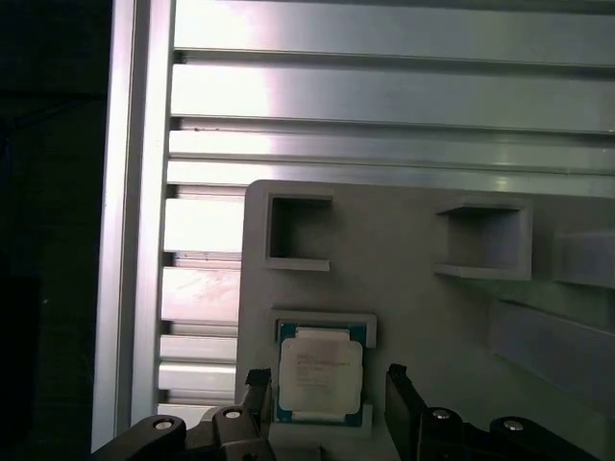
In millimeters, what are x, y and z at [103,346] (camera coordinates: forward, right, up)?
(221, -118, -65)

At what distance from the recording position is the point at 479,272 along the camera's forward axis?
17.6 centimetres

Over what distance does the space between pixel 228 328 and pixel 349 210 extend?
9.8 cm

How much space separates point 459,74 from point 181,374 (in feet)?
0.792

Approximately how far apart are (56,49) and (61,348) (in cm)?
82.9

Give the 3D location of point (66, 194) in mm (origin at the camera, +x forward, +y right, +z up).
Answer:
(1063, -672, 113)

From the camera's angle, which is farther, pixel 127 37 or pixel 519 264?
pixel 127 37

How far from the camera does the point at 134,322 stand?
0.223 m

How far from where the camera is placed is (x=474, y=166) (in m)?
0.224

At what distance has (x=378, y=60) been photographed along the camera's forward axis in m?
0.226

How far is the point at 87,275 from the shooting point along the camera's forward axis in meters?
1.059

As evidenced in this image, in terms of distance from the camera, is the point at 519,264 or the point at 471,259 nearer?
the point at 519,264

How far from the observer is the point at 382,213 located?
217mm

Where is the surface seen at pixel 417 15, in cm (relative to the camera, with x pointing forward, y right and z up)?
(22.5, 6.7, 13.1)

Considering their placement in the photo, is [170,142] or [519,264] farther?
[170,142]

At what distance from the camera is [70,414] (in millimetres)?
1044

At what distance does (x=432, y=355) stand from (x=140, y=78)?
23.5 centimetres

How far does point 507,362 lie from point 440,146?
130 mm

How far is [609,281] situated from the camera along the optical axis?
0.178 metres

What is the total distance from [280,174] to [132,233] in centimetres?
9.4

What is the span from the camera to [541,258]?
216mm
